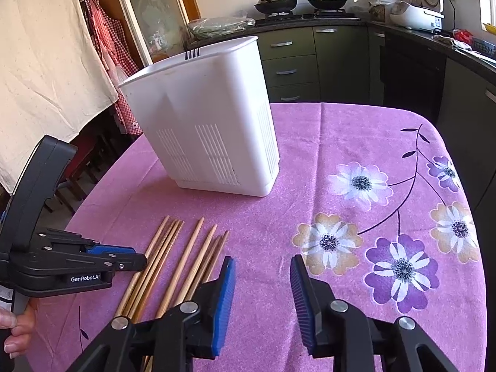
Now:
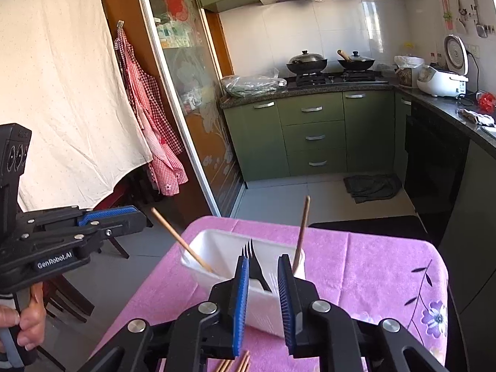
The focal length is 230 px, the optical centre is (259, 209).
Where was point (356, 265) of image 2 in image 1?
[334, 124]
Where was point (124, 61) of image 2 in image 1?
[90, 10]
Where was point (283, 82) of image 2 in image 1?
[252, 22]
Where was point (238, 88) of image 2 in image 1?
[205, 29]
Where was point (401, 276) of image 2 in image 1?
[391, 133]
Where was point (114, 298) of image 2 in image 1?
hidden
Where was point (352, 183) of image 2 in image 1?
hidden
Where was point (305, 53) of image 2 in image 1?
out of view
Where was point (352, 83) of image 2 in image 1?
[323, 19]
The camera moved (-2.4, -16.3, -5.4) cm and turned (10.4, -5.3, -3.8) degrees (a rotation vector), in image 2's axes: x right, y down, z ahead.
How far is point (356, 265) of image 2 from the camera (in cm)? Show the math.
Match in image 1: (334, 124)
Lens distortion: too large to triangulate
Estimated depth ≈ 37.9 cm
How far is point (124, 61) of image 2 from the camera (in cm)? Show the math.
Match in image 1: (90, 10)
Lens distortion: too large to triangulate
Estimated depth ≈ 87.6 cm
